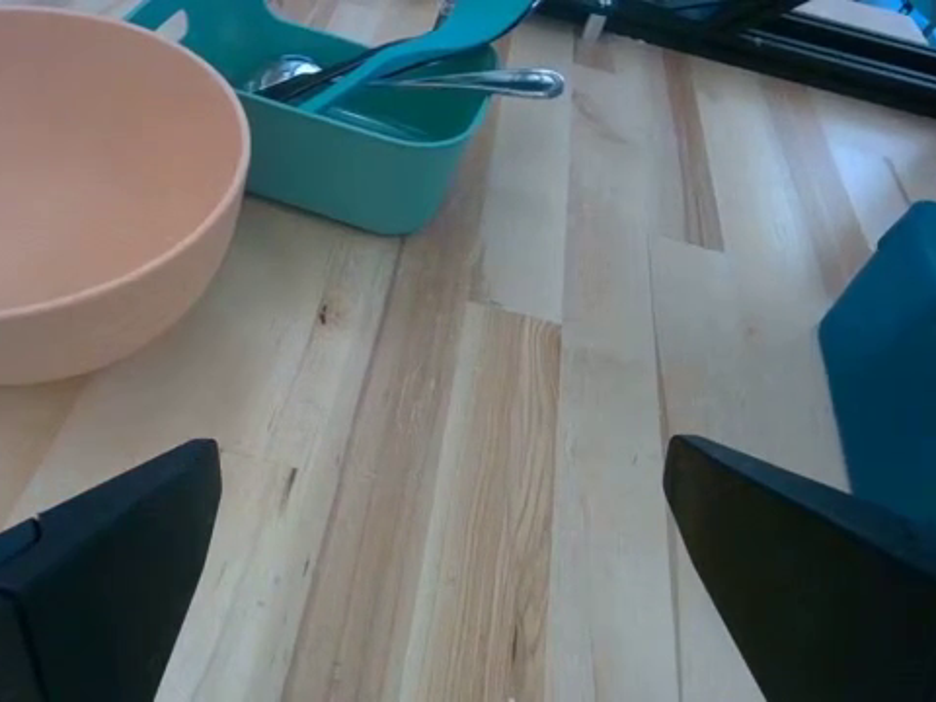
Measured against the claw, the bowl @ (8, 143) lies left.
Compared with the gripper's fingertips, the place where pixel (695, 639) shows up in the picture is lower.
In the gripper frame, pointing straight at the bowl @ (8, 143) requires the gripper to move up.
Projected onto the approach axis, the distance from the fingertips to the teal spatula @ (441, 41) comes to 22 centimeters.
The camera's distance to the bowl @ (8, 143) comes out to 24 centimeters.
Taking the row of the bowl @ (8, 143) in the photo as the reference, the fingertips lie below it.
